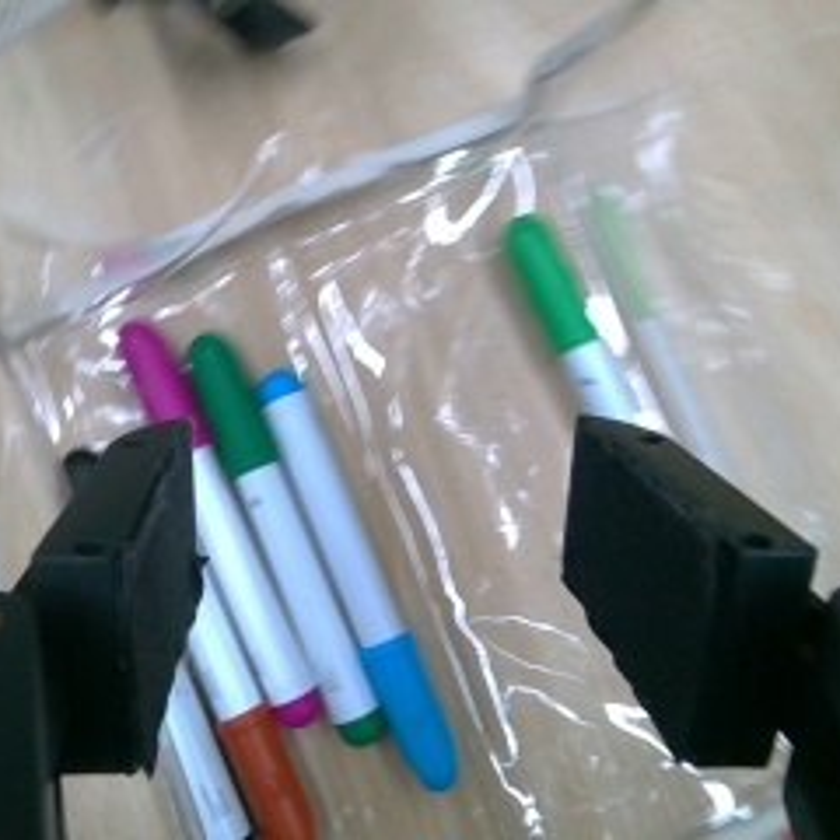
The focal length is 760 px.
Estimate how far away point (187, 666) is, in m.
0.230
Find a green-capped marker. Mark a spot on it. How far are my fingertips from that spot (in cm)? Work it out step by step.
Where the fingertips would meet: pixel (377, 464), depth ≈ 11.2 cm
Green-capped marker: pixel (222, 386), depth ≈ 23.7 cm
Forward = object depth - fingertip depth = 23.7 - 11.2 = 12.5 cm
Right of the fingertips ≈ -3.8 cm
Down from the fingertips ≈ -1.7 cm
Total distance = √(forward² + right² + down²) = √(12.5² + (-3.8)² + (-1.7)²) = 13.2 cm
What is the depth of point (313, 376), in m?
0.252
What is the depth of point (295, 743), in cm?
23.7
